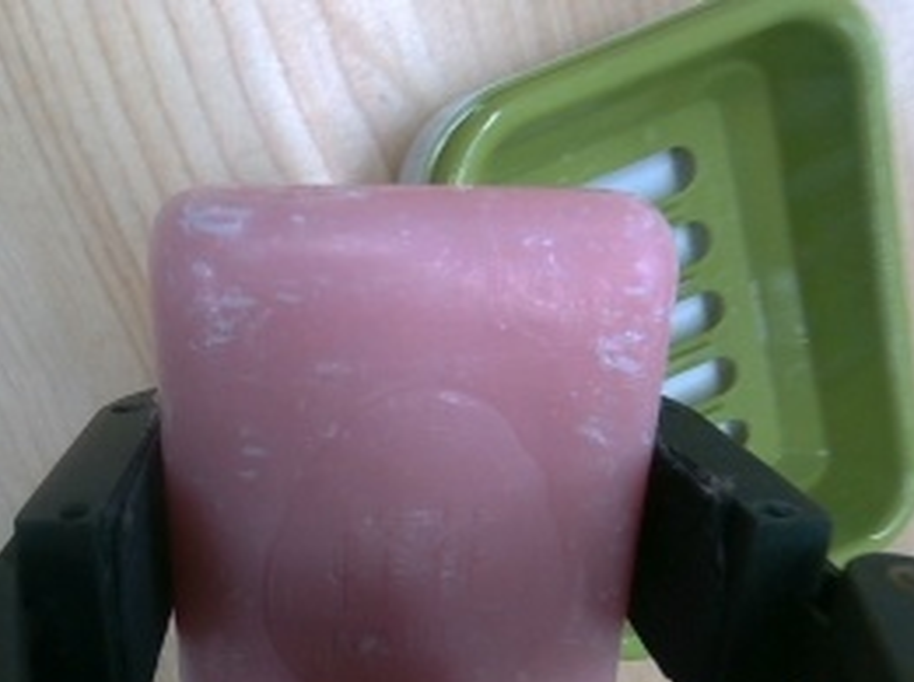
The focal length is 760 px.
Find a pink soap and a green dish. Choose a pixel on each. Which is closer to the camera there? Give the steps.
Pink soap: pixel (411, 435), depth ≈ 7.5 cm
Green dish: pixel (814, 246), depth ≈ 16.6 cm
Compare the depths: 7.5 < 16.6
Closer to the camera: pink soap
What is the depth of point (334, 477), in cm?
7.6
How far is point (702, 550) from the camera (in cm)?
7.5
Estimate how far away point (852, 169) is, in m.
0.15
